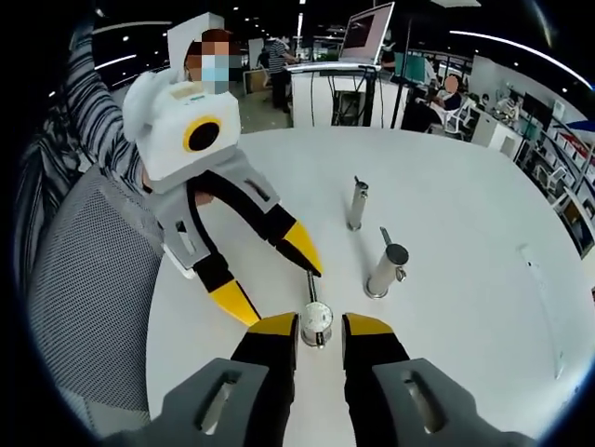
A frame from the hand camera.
Prompt: The spot at pixel (320, 104) and the spot at pixel (252, 236): which one is nearer to the camera?
A. the spot at pixel (252, 236)
B. the spot at pixel (320, 104)
Response: A.

Prompt: For this photo, is the spot at pixel (419, 212) or the spot at pixel (224, 140) closer to the camera?
A. the spot at pixel (224, 140)
B. the spot at pixel (419, 212)
Response: A.

Prompt: am i right that the spot at pixel (141, 255) is further from camera than the spot at pixel (170, 349)
A. Yes
B. No
Response: A.

Prompt: If I'm looking through this camera, how far away is the spot at pixel (197, 319)?
A. 0.112 meters
B. 0.160 meters
Response: B.

Prompt: Distance, the spot at pixel (197, 319) to the spot at pixel (252, 236)?
A. 0.211 meters
B. 0.118 meters
C. 0.066 meters
Response: B.

